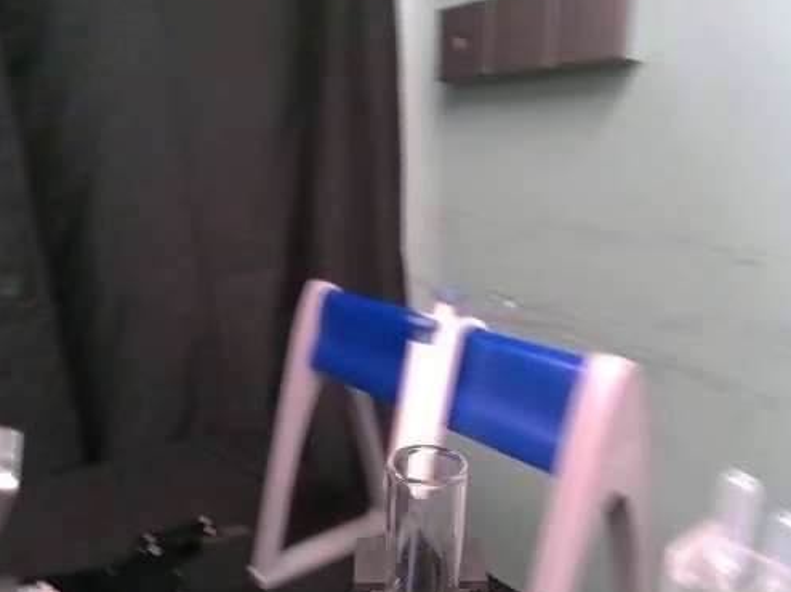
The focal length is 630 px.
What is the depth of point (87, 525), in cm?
67.3
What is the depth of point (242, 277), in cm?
85.2
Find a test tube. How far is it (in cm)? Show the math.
Position in the image: (425, 474)
Endpoints: (388, 564), (458, 566)
Size in pixels = √((458 − 388)² + (566 − 564)²) = 70 px
Real size ≈ 1.6 cm
Depth = focal length × real size / size in pixels = 630 × 1.6 / 70 = 14.4 cm
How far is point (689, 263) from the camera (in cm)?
67.1
